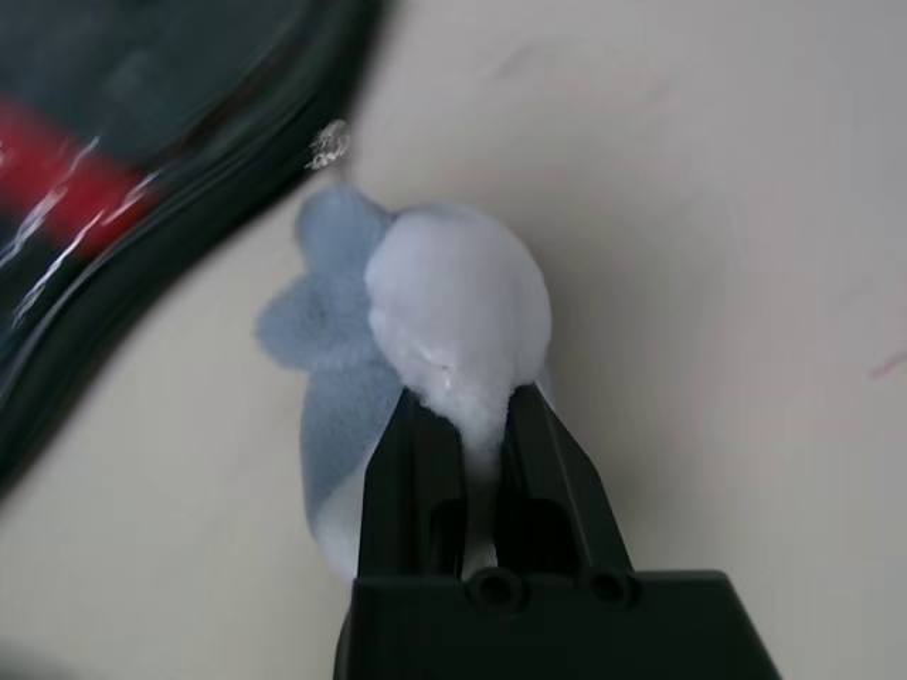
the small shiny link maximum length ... 2 cm
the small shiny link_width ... 1 cm
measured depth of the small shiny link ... 18 cm
